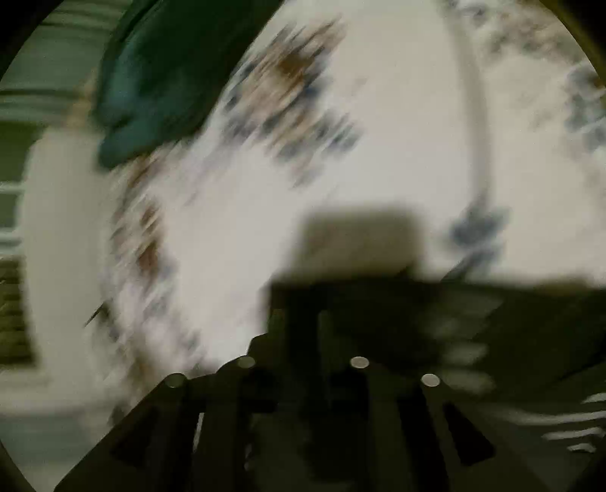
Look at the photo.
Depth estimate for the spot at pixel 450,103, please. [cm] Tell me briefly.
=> Maybe 11 cm.
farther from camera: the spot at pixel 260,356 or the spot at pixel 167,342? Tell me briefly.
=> That's the spot at pixel 167,342.
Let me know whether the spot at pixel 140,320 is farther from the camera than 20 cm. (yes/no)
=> yes
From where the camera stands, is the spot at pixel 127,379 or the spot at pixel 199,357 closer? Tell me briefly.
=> The spot at pixel 199,357, it seems.
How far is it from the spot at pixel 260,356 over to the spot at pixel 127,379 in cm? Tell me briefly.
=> 87 cm or so.
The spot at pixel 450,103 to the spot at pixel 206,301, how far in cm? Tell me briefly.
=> They're about 29 cm apart.
